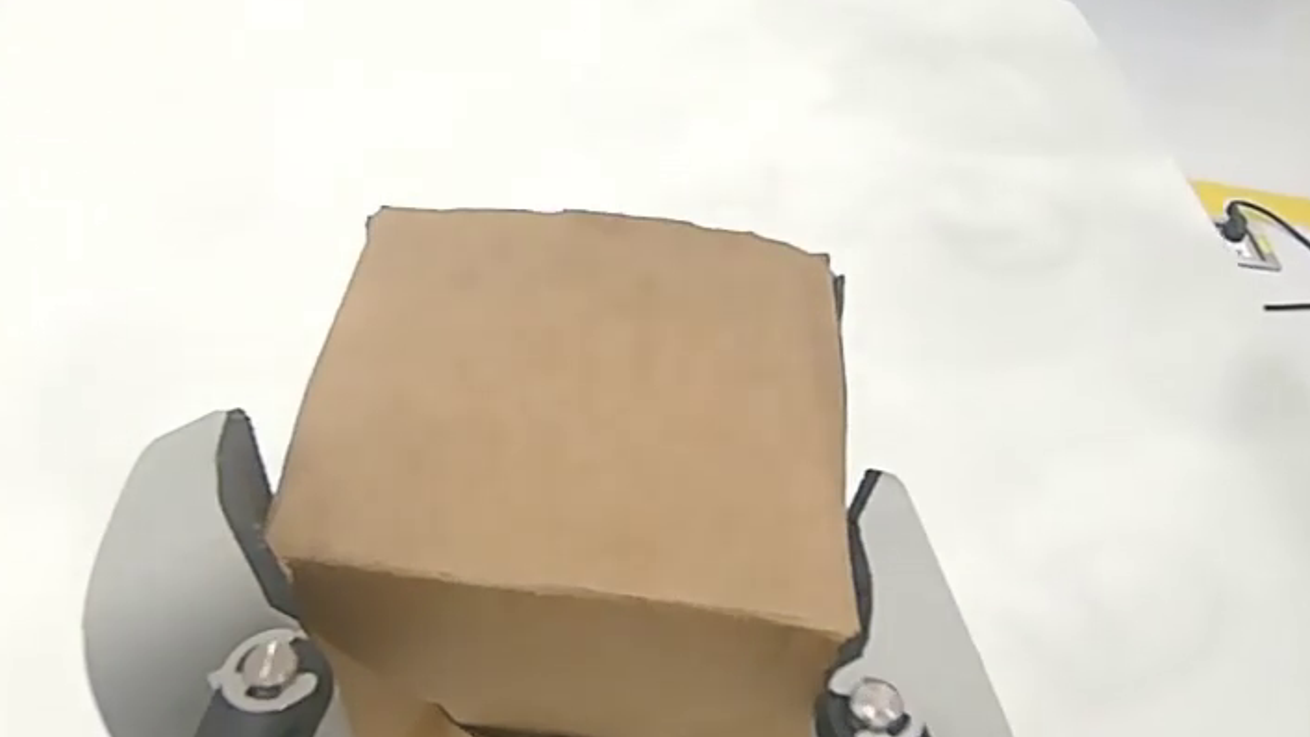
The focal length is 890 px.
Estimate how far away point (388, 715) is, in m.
0.114
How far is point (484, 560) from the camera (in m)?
0.096
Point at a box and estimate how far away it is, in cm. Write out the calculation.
Pixel: (560, 504)
Opposite edges: (273, 512), (849, 565)
Span in the image = √((849 - 273)² + (565 - 512)²) = 578 px
Real span ≈ 6.4 cm
Distance from the camera = focal length × real span / span in the image = 890 × 6.4 / 578 = 9.9 cm
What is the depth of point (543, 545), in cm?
9.7
